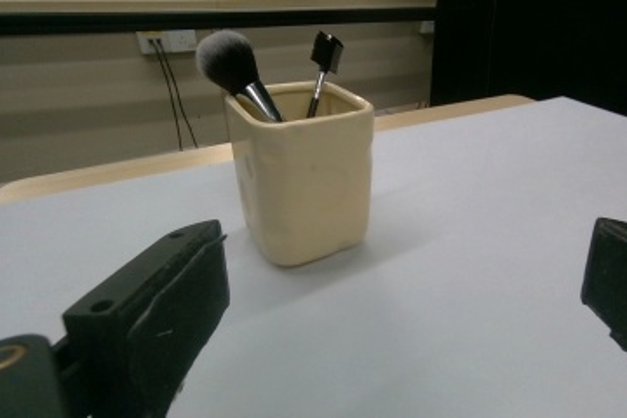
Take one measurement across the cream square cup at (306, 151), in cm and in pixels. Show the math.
Real size ≈ 12.8 cm
Endpoints: (294, 85), (325, 254)
Size in pixels = √((325 - 294)² + (254 - 85)²) = 172 px
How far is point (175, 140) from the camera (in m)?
1.354
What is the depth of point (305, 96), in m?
0.288
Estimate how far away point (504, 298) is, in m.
0.254
